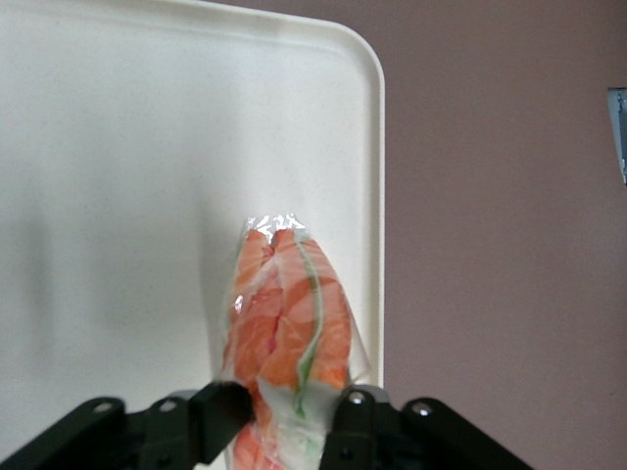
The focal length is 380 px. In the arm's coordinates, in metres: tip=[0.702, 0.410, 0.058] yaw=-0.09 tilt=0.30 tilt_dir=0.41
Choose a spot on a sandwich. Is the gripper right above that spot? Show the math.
Sandwich: at (290, 323)
Going straight down, the gripper lands at: (294, 365)
Error right in the image ≈ -0.004 m
Error up in the image ≈ 0.022 m
Image right, in the arm's axes = (cos(yaw), sin(yaw)) = (cos(-0.09), sin(-0.09)) = (0.996, -0.090)
Image up, in the arm's axes = (-sin(yaw), cos(yaw)) = (0.090, 0.996)
Move = error right × image right + error up × image up = -0.004 × (0.996, -0.090) + 0.022 × (0.090, 0.996) = (-0.002, 0.022) m
New position = tip + move = (0.702, 0.410) + (-0.002, 0.022) = (0.700, 0.432) m
Length of the move = √((-0.002)² + 0.022²) = 0.022 m
Lined up (within 0.02 m)? 0.022 ≥ 0.02, so no
